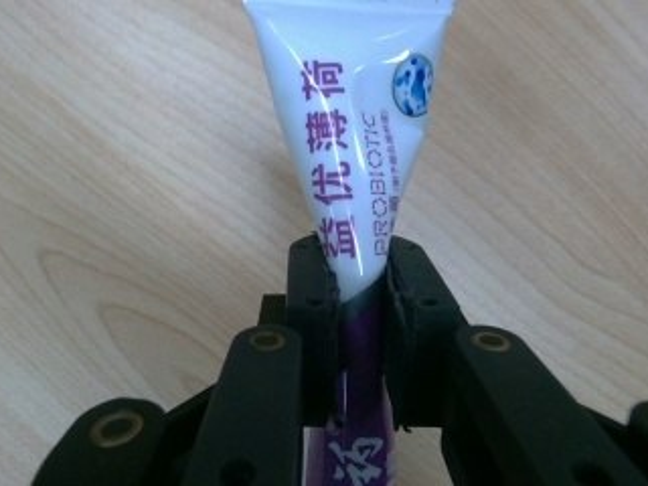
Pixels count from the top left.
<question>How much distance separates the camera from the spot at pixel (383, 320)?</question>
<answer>0.091 m</answer>
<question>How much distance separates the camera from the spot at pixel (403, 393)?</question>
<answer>0.078 m</answer>
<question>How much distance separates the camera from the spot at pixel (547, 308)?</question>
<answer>0.171 m</answer>
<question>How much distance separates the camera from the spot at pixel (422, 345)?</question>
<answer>0.075 m</answer>
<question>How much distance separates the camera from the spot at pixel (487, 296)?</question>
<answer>0.169 m</answer>
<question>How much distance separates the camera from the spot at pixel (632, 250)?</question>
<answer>0.176 m</answer>
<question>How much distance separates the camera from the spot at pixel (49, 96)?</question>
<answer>0.157 m</answer>
